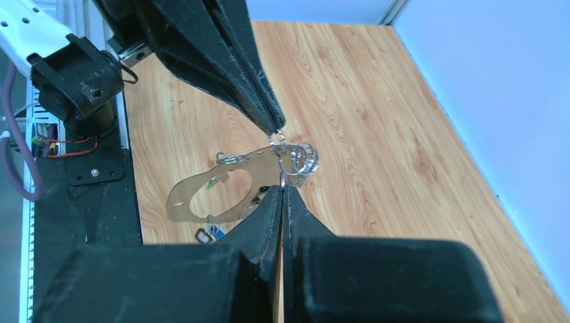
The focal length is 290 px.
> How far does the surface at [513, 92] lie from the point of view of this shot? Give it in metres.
0.604 m
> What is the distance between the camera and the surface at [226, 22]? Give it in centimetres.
13.7 cm
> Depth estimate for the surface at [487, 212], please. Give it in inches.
24.0 in
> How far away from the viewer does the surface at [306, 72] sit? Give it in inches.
25.2 in
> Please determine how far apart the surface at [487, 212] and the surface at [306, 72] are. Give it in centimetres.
49.2 cm
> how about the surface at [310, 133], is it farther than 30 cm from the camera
Yep
